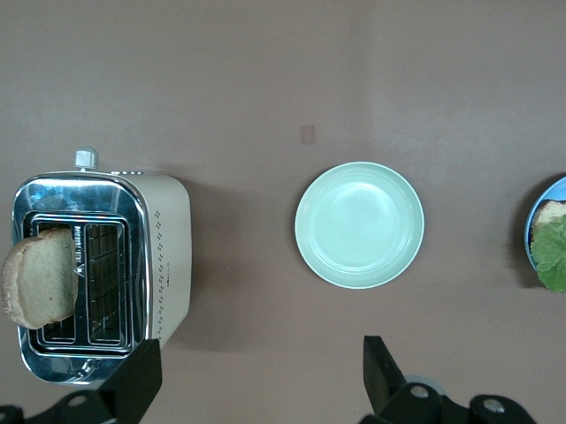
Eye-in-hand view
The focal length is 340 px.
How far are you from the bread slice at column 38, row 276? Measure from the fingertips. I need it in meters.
0.315 meters away.
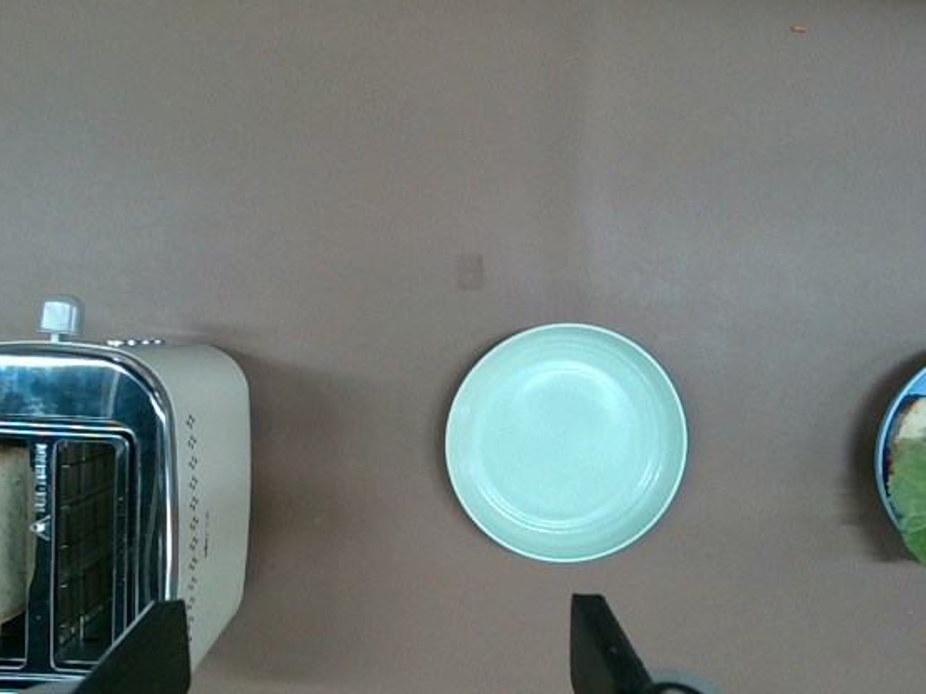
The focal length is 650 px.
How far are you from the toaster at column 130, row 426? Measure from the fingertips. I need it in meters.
0.264 meters away.
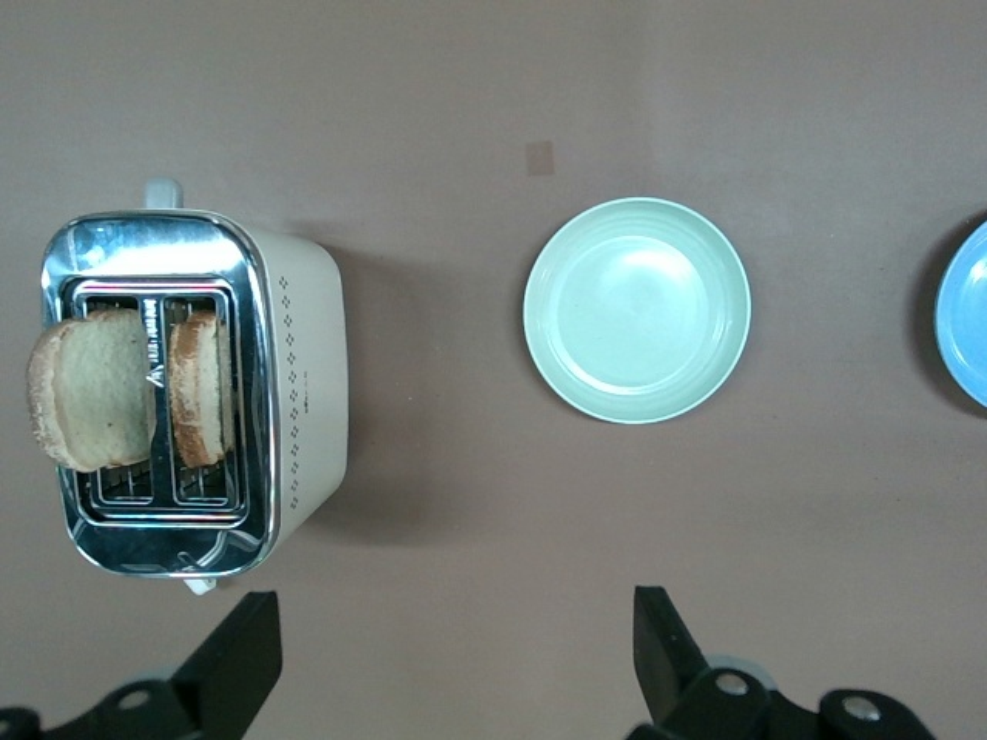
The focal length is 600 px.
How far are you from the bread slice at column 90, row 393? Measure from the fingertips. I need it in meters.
0.326 meters away.
